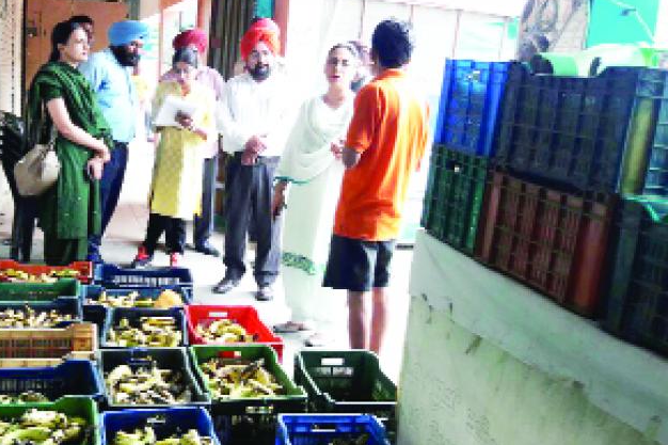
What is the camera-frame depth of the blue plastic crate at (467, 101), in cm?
235.5
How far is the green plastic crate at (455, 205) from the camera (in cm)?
240.4
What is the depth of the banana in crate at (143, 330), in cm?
356.4
